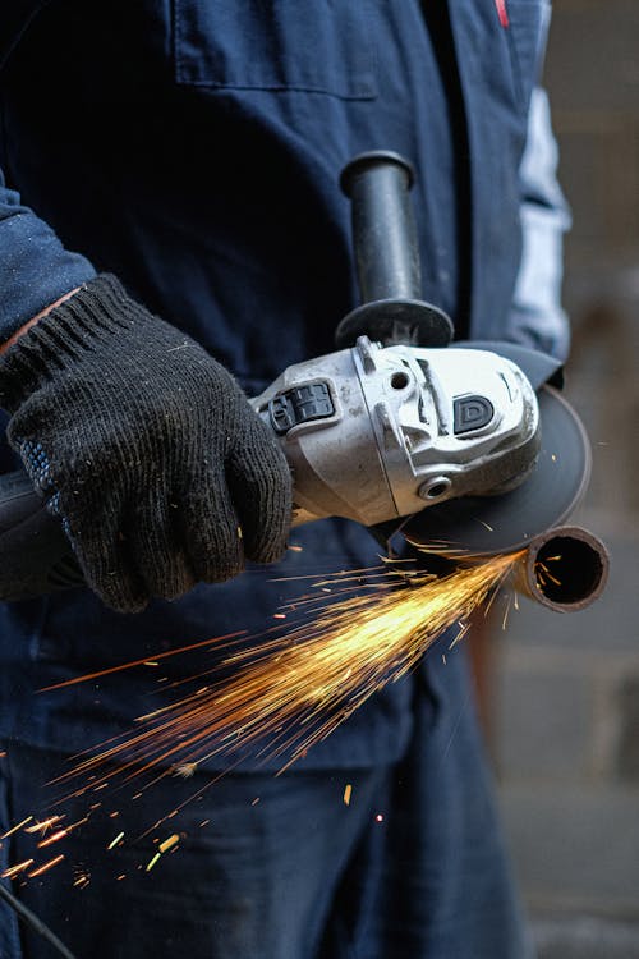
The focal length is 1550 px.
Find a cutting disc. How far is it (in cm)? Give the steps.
Position in the image: (519, 504)
Edge pixels: (437, 553), (585, 440)
Span in pixels = √((585 - 437)² + (553 - 440)²) = 186 px
True span ≈ 11.1 cm
Depth = focal length × true span / span in pixels = 1550 × 11.1 / 186 = 92.5 cm
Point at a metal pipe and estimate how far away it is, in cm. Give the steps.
Position in the image: (564, 569)
Edge pixels: (515, 584), (608, 555)
Span in pixels = √((608 - 515)² + (584 - 555)²) = 97 px
True span ≈ 5.6 cm
Depth = focal length × true span / span in pixels = 1550 × 5.6 / 97 = 89.5 cm
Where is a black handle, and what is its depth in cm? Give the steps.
Position in the image: (387, 257)
Edge pixels: (372, 152), (400, 342)
Span in pixels = √((400 - 372)² + (342 - 152)²) = 192 px
True span ≈ 11.6 cm
Depth = focal length × true span / span in pixels = 1550 × 11.6 / 192 = 93.6 cm
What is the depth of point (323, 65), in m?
0.976
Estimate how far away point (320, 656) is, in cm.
102.1
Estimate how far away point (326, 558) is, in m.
1.013
